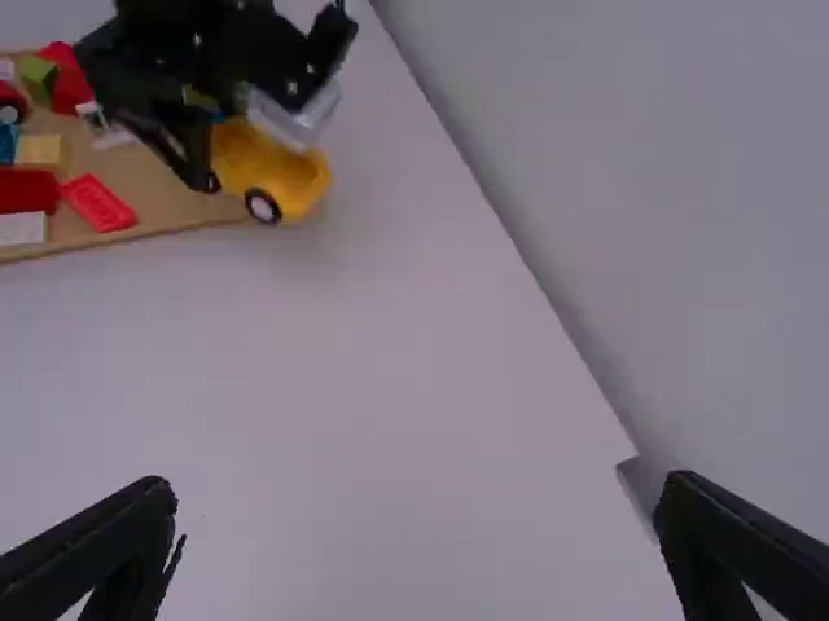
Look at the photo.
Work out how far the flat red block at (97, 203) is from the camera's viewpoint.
43.2cm.
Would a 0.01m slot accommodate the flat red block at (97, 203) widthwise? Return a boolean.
False
